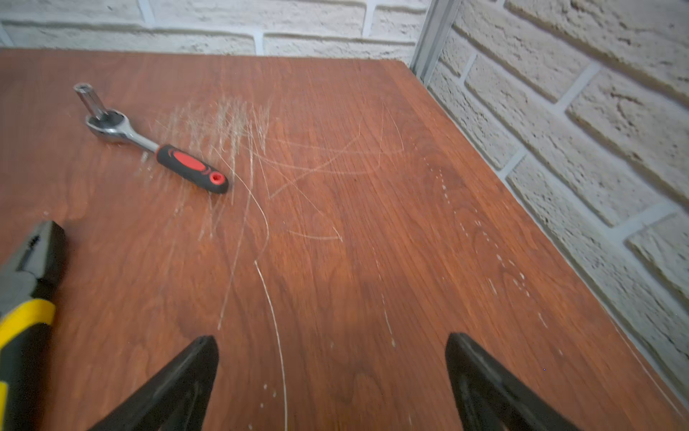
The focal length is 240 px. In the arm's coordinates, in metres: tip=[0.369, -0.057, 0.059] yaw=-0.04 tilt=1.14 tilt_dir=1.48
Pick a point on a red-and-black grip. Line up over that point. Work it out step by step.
Red-and-black grip: at (190, 167)
Spot straight below the gripper: (325, 369)
Gap right in the image ≈ -0.112 m
Gap up in the image ≈ 0.122 m
Image right, in the arm's axes = (cos(yaw), sin(yaw)) = (cos(-0.04), sin(-0.04)) = (0.999, -0.040)
Image up, in the arm's axes = (-sin(yaw), cos(yaw)) = (0.040, 0.999)
Move = gap right × image right + gap up × image up = -0.112 × (0.999, -0.040) + 0.122 × (0.040, 0.999) = (-0.107, 0.126) m
New position = tip + move = (0.369, -0.057) + (-0.107, 0.126) = (0.262, 0.069) m
Length of the move = √((-0.107)² + 0.126²) = 0.165 m
Lined up to begin with (within 0.02 m)? 0.165 ≥ 0.02, so no
